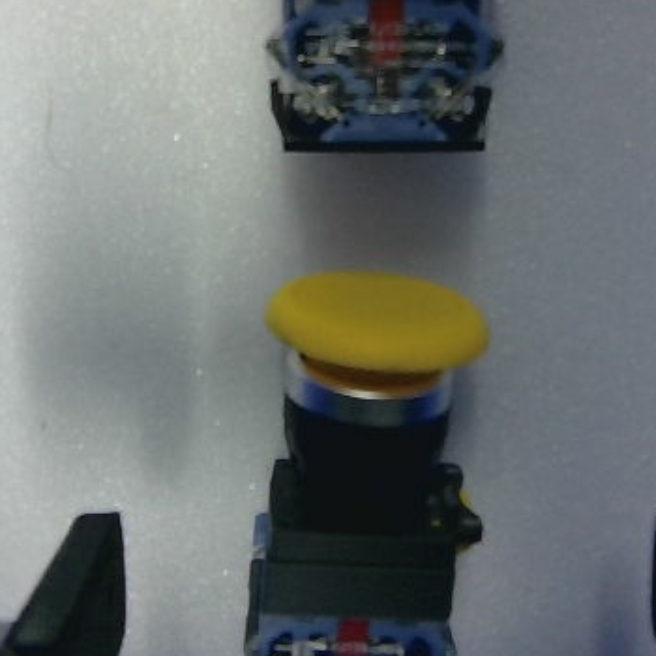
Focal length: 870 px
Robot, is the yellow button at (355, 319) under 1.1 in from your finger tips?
no
